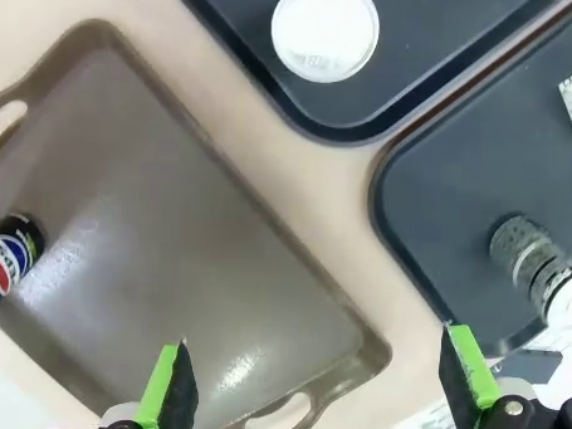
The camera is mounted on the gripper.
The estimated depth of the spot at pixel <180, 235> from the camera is 36.6 cm.
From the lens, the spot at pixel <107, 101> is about 32.2 cm away.
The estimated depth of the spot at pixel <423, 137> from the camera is 34.4 cm.
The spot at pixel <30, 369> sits 42.4 cm from the camera.
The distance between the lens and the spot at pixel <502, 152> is 35.1 cm.
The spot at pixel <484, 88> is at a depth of 33.0 cm.
